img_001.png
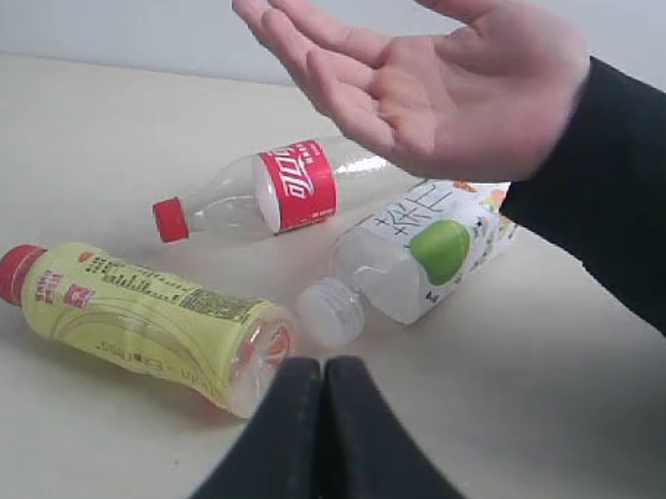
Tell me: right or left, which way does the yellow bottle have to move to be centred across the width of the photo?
right
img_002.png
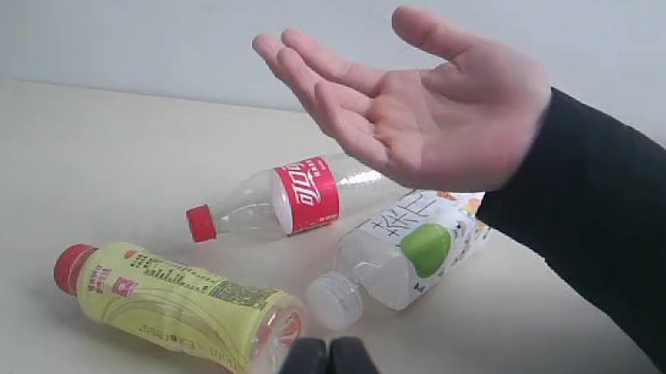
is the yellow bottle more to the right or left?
left
